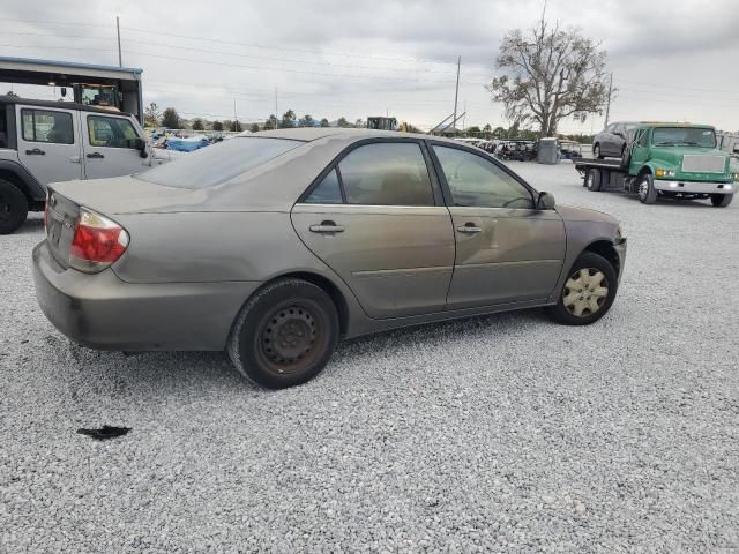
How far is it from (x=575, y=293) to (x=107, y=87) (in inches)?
530

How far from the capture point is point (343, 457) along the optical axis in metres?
2.69

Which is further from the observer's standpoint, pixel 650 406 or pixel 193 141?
pixel 193 141

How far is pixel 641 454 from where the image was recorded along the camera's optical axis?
2.81 meters

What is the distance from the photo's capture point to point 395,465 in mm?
2637

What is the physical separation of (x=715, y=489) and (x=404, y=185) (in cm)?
234

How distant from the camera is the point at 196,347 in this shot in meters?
3.04

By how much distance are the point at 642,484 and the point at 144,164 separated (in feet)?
27.3

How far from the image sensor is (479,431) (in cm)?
298

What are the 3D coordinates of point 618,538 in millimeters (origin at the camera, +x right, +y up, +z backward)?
(974, -1023, -2217)

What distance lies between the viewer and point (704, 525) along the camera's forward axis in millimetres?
2307

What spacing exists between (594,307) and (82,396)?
3850mm

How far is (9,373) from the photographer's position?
133 inches

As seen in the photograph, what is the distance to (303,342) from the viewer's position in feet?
10.9

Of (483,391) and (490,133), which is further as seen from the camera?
(490,133)

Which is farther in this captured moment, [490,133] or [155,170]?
[490,133]

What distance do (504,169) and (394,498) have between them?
2668 mm

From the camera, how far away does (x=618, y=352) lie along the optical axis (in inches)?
165

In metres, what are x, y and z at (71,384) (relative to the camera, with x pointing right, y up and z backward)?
(-1.73, -0.62, -3.28)

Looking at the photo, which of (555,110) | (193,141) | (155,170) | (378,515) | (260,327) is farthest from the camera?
(555,110)

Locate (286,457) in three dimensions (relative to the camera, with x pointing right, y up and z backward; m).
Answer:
(-0.39, -0.85, -2.67)

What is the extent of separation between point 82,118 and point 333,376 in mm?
6776

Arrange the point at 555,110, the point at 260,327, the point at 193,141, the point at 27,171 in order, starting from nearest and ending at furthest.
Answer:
the point at 260,327, the point at 27,171, the point at 193,141, the point at 555,110
